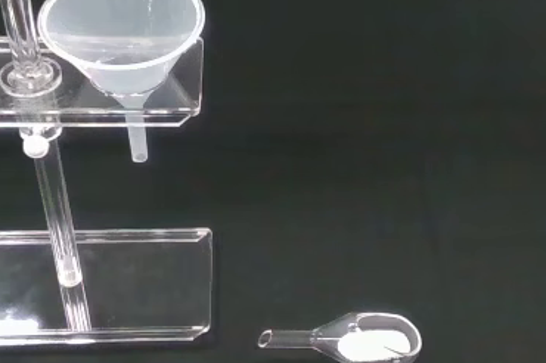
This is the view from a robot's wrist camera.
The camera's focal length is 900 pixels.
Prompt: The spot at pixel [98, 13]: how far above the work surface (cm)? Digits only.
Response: 21.0

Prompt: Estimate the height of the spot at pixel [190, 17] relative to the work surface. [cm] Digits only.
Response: 22.0

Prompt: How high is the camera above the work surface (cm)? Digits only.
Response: 49.6

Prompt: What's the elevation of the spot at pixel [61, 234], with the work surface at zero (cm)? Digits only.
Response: 5.5

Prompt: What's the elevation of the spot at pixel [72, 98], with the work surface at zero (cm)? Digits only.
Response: 18.4

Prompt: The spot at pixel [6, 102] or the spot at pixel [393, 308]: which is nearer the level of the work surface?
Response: spot at pixel [393, 308]

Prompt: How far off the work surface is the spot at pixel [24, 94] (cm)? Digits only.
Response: 18.3

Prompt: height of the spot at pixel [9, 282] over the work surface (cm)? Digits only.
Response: 0.0

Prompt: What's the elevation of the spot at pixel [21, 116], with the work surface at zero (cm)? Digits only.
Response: 18.1

